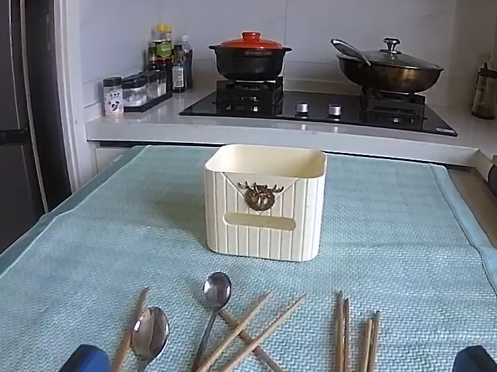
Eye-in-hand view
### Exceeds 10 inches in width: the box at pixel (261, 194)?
No.

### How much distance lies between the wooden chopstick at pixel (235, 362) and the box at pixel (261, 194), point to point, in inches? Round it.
9 inches.

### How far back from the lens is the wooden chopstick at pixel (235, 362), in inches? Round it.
15 inches.

